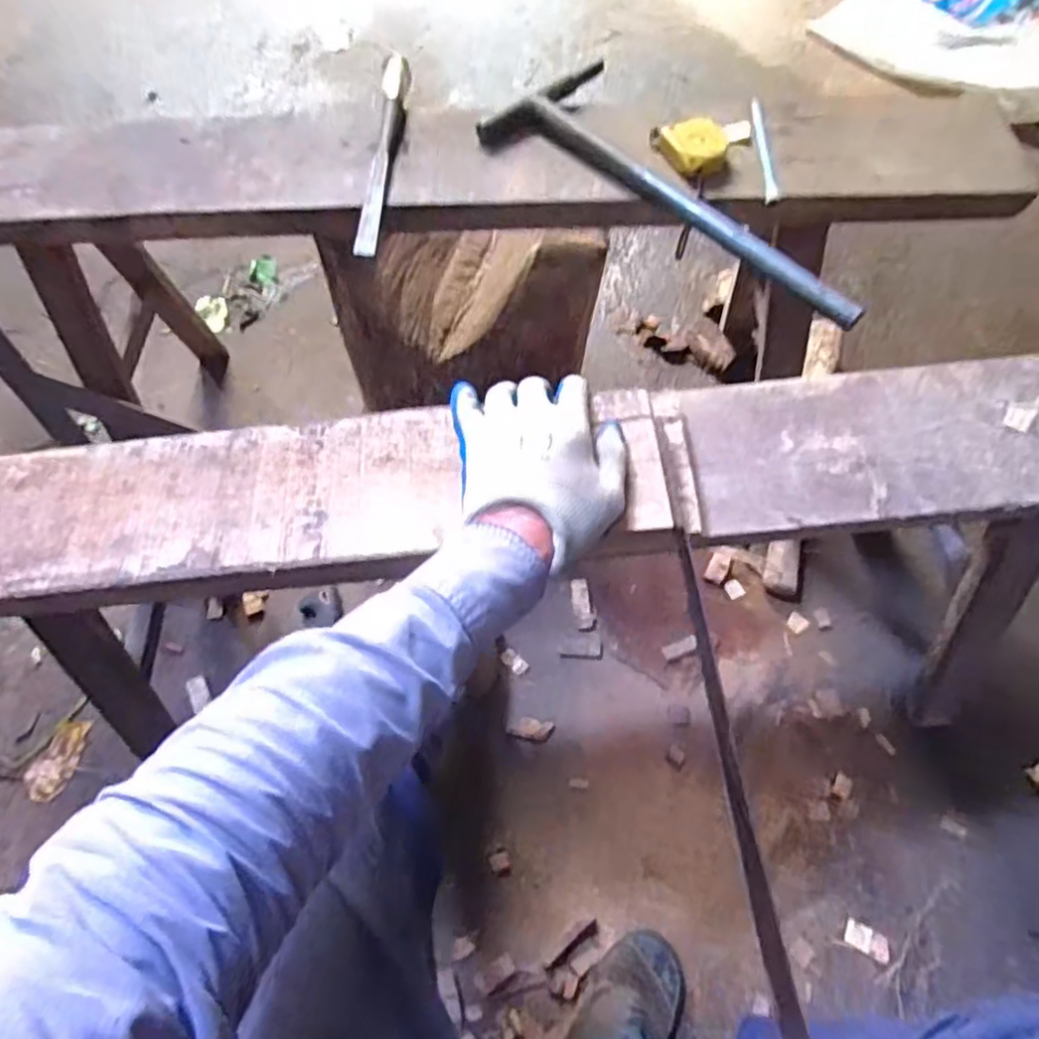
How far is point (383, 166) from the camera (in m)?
0.63
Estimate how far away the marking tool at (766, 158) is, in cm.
64.1
